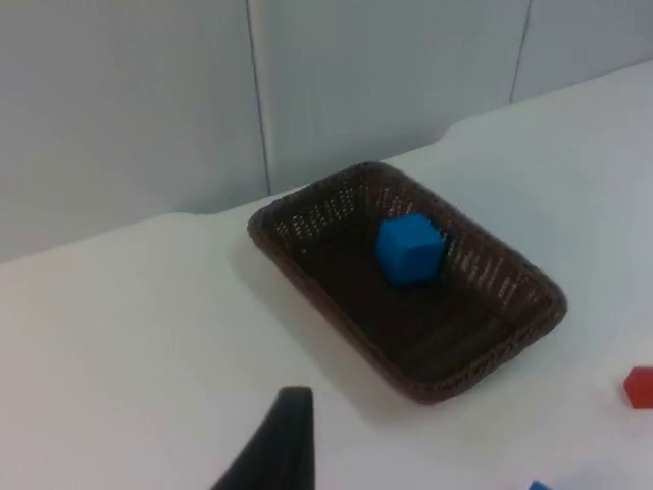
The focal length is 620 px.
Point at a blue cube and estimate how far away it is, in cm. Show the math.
Pixel: (409, 244)
Endpoints: (377, 256), (444, 243)
Apparent size = sqrt((444 - 377)^2 + (256 - 243)^2) = 68 px
Physical size: about 7.3 cm
Distance = focal length * physical size / apparent size = 620 * 7.3 / 68 = 66.6 cm
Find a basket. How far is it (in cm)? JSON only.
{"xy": [436, 336], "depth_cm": 60.7}
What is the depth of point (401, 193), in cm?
69.0
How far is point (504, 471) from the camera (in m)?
0.518
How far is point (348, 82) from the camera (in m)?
0.770
